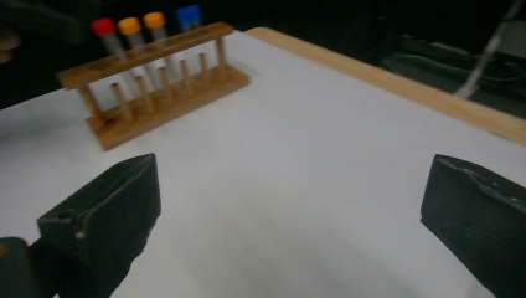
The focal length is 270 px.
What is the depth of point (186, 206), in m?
0.279
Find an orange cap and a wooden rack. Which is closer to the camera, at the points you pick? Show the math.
Orange cap: pixel (128, 25), depth: about 32.1 cm
Wooden rack: pixel (139, 114), depth: about 37.1 cm
Depths: 32.1 < 37.1
Closer: orange cap
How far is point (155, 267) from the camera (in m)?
0.235
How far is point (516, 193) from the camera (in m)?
0.066
